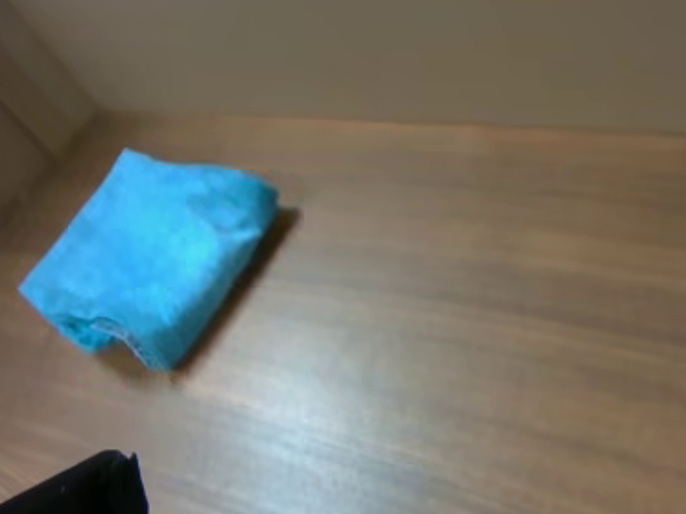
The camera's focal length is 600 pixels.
**Question:** i need the depth for the spot at (297, 24)
Use cm.
**Answer:** 65.4

**Question:** I'm checking: the spot at (399, 472) further than 36 centimetres from the camera? Answer yes or no.
**Answer:** Yes

**Question:** Of the spot at (679, 266) and the spot at (185, 124), which lies nearer to the camera?
**Answer:** spot at (679, 266)

